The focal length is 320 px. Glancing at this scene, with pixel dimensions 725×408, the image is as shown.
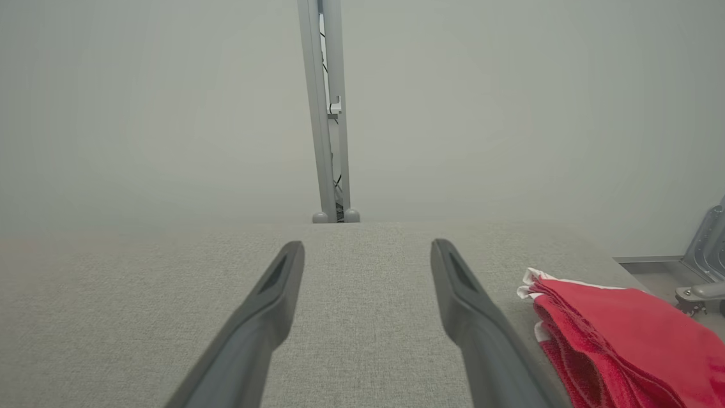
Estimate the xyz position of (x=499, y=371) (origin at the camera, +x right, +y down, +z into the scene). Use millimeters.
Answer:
(28, 34, 61)

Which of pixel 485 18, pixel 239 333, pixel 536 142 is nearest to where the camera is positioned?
pixel 239 333

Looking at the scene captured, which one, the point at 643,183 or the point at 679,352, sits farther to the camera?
the point at 643,183

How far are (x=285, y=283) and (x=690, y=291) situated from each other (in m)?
1.062

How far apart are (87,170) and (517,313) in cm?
89.1

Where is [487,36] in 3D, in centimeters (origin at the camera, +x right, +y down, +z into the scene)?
(23.7, -32.0, 61.4)

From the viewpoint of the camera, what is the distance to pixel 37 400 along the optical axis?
215mm

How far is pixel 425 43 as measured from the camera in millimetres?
621

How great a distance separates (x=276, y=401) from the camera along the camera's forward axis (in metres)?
0.214

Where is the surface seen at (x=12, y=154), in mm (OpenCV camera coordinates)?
(-782, -113, 678)

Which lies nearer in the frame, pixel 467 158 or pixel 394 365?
pixel 394 365

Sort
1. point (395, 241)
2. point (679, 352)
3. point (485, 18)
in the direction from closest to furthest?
point (679, 352), point (395, 241), point (485, 18)

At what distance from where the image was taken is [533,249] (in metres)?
0.396

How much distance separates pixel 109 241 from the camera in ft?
1.431

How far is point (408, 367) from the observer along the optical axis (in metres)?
0.237

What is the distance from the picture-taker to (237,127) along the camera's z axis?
679 millimetres

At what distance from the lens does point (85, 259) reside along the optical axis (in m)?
0.388

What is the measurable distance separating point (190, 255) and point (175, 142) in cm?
40.5

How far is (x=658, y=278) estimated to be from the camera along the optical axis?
0.858 metres

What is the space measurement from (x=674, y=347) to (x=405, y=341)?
0.655 ft

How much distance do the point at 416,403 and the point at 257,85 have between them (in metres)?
0.626

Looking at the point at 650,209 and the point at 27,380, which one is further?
the point at 650,209

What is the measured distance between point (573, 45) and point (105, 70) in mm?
920
